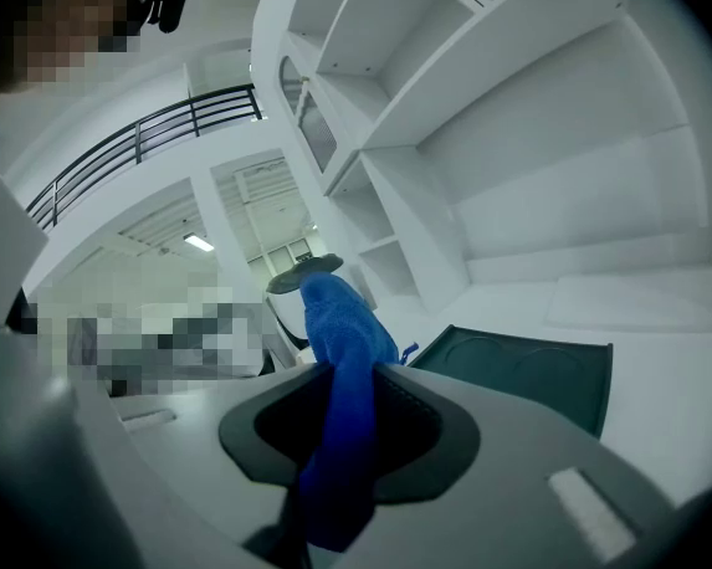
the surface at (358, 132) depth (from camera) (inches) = 16.6
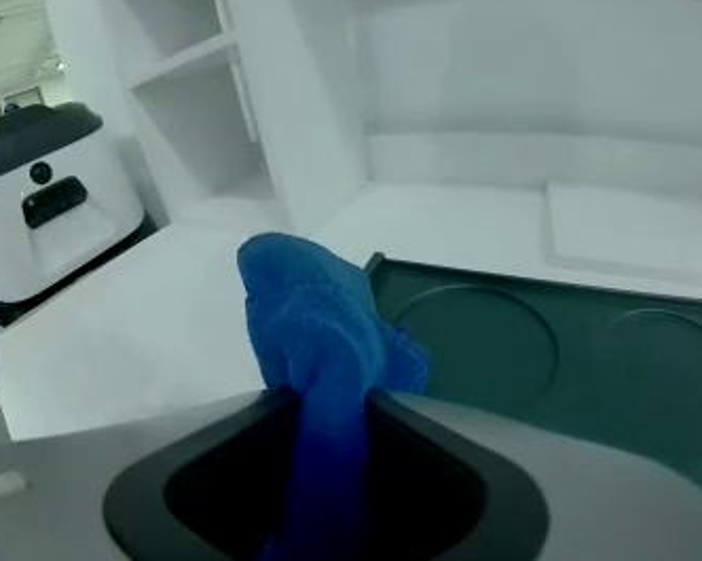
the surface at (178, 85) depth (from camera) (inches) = 17.1
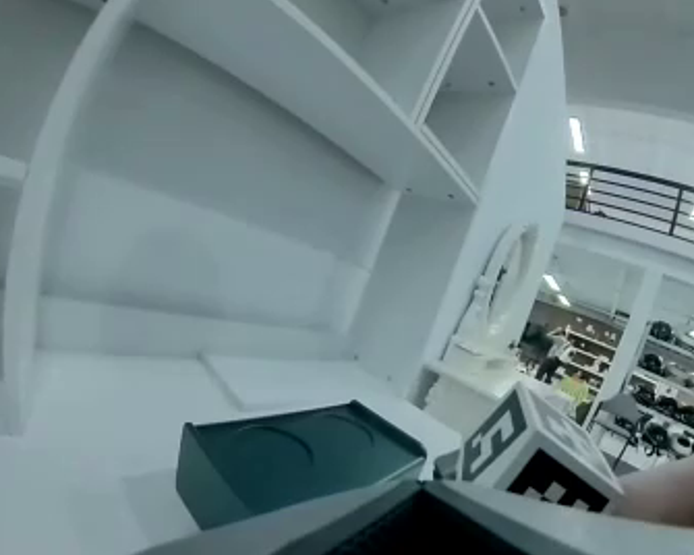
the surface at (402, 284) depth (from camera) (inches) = 31.0
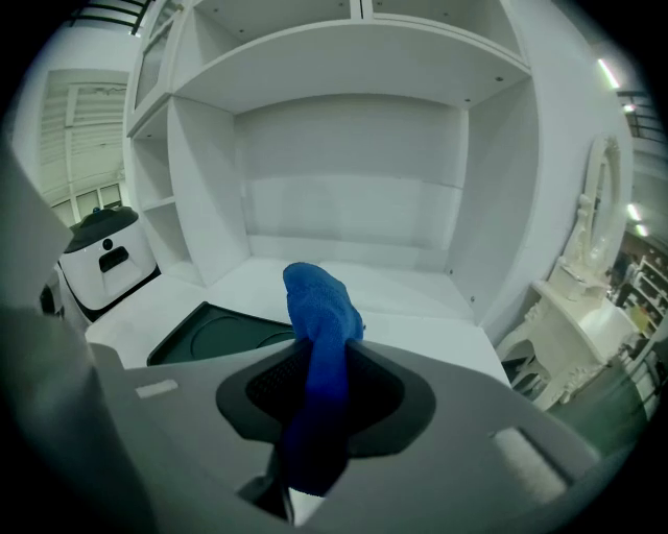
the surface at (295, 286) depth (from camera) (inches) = 5.2
